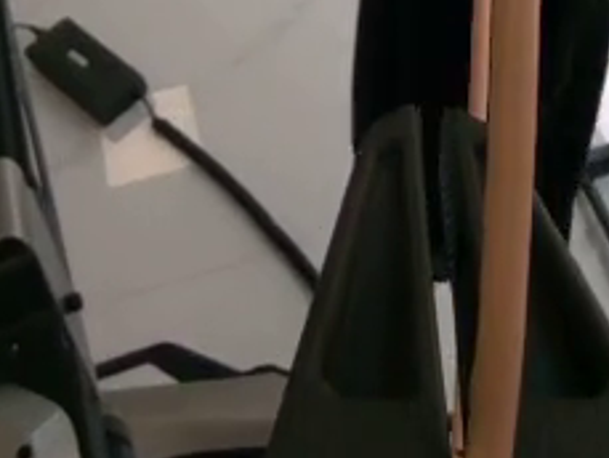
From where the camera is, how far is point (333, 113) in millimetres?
1414

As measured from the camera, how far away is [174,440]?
1.002m

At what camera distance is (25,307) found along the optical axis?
42.0cm

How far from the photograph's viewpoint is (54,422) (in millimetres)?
391
